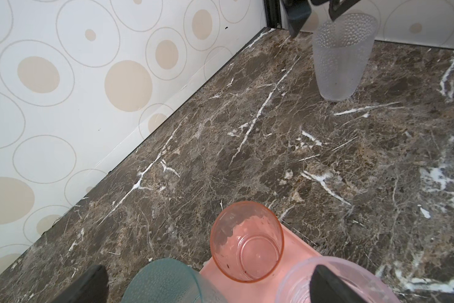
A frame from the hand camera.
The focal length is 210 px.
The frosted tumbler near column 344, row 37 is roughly 7.7 centimeters across.
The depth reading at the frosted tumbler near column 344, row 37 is 30.1 centimeters.
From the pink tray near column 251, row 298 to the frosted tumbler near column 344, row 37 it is 35.6 centimeters.
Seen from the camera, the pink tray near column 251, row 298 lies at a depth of 24.1 centimeters.
